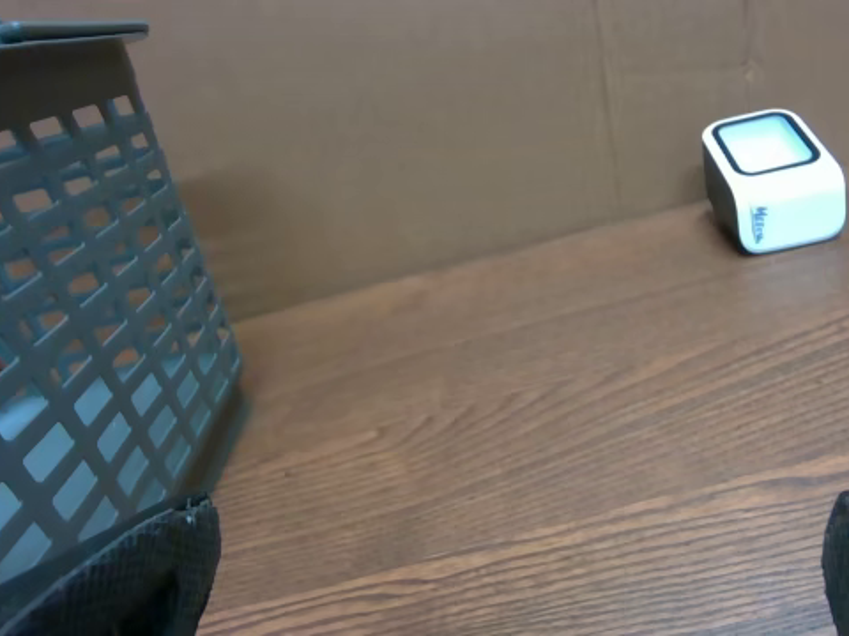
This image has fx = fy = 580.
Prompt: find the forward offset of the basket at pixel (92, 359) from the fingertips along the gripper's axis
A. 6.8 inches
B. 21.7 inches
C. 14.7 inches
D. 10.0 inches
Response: A

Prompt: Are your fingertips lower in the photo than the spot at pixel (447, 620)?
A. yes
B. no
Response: B

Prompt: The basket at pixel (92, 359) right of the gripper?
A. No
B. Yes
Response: A

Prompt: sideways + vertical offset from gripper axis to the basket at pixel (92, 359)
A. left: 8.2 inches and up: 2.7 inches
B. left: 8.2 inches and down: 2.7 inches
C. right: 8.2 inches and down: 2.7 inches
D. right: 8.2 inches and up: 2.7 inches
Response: B

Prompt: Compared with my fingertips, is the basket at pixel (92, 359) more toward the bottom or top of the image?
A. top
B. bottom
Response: A

